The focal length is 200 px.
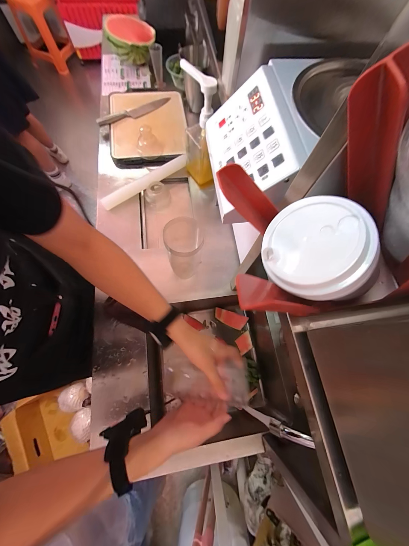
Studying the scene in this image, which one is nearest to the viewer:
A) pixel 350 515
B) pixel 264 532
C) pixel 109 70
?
pixel 350 515

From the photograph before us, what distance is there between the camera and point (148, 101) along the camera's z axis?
81.8 cm

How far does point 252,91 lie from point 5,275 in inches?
17.71

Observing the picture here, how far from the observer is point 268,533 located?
704mm

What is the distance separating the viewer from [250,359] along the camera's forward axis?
703 mm

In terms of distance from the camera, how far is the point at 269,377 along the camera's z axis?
0.64m

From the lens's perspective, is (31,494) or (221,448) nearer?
(31,494)

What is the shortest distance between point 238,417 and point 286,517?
43.6cm

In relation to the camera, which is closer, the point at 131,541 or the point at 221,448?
the point at 221,448

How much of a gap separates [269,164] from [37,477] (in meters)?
0.55

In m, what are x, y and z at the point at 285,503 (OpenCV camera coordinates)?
(0.288, 0.822, 0.714)

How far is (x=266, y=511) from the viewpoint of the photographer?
72.1 centimetres

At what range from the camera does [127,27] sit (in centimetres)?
83.1

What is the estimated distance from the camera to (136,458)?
1.012ft

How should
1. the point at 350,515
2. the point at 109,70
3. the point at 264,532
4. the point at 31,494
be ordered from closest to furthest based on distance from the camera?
the point at 350,515 → the point at 31,494 → the point at 264,532 → the point at 109,70

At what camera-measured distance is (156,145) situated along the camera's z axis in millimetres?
730

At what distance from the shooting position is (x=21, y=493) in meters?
0.27

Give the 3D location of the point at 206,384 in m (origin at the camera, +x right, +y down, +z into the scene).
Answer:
(0.003, 0.208, 0.373)

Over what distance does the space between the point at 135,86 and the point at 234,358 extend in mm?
1175

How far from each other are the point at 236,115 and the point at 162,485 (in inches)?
59.37

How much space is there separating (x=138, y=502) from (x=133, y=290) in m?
0.93

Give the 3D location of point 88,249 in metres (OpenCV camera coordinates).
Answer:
(-0.179, -0.036, 0.309)

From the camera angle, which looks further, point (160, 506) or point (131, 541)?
point (160, 506)
